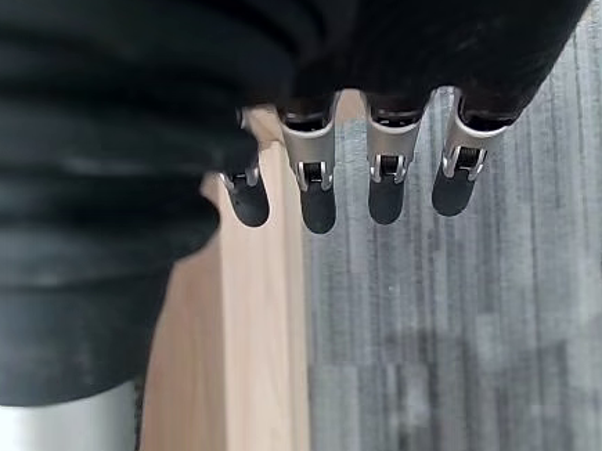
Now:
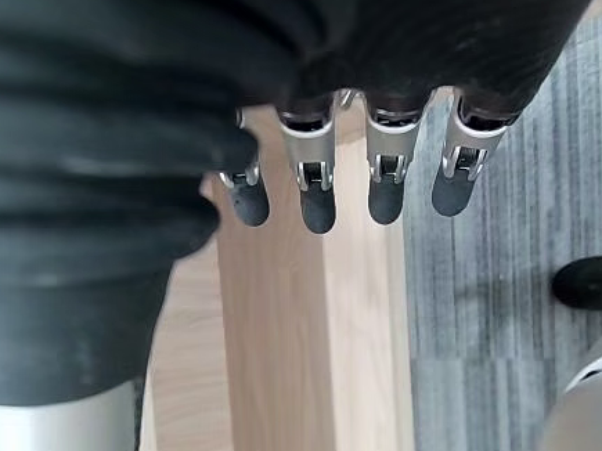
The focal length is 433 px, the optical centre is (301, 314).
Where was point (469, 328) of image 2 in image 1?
[364, 335]
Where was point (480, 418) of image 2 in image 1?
[372, 422]
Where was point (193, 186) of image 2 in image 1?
on the gripper
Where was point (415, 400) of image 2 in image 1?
[312, 407]
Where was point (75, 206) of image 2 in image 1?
on the gripper
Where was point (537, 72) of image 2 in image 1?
on the gripper
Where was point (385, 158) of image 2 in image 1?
on the gripper
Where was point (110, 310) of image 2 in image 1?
on the gripper
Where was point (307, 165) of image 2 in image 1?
on the gripper
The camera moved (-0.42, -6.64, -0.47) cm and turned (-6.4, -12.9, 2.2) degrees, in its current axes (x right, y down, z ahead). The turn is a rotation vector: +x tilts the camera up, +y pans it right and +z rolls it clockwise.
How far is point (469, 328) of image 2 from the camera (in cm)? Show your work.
In image 1: (364, 335)
Lens distortion: small
Without the rotation = (364, 335) rotated by (6.4, 12.9, -2.2) degrees = (469, 282)
Shift in y = 282 - 328 = -46 px
Pixels from centre = 282 - 314 = -32 px
Depth = (focal length * move down - pixels from centre * move ahead) / shift = (433 * (-6.64) - (-32) * (-0.47)) / (-46) = (-2875.12 - 15.04) / (-46) = -2890.16 / (-46) = 62.8 cm
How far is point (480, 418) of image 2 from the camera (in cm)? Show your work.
In image 1: (372, 422)
Lens distortion: small
Without the rotation = (372, 422) rotated by (6.4, 12.9, -2.2) degrees = (479, 372)
Shift in y = 372 - 418 = -46 px
Pixels from centre = 372 - 314 = 58 px
Depth = (focal length * move down - pixels from centre * move ahead) / shift = (433 * (-6.64) - 58 * (-0.47)) / (-46) = (-2875.12 - (-27.26)) / (-46) = -2847.86 / (-46) = 61.9 cm
